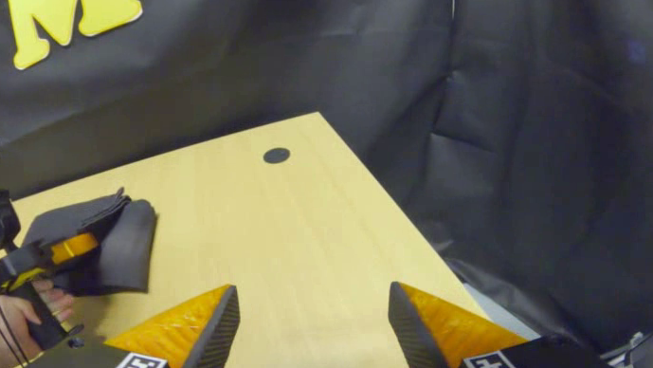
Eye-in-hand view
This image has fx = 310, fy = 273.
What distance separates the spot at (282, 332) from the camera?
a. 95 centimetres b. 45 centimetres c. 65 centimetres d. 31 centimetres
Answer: d
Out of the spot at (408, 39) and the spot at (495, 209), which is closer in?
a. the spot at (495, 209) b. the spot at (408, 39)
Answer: b
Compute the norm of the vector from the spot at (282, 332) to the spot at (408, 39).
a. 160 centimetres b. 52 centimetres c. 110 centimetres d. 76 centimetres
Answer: d
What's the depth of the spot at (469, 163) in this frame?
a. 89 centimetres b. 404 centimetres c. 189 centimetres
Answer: a
